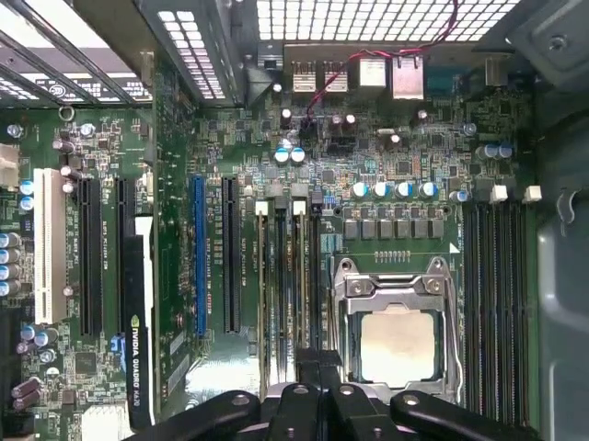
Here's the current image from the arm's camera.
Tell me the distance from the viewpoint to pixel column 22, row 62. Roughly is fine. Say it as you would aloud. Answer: one hundred fifty-nine millimetres
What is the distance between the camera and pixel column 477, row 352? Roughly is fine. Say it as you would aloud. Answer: two hundred nineteen millimetres
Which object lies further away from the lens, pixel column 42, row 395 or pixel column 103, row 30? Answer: pixel column 42, row 395
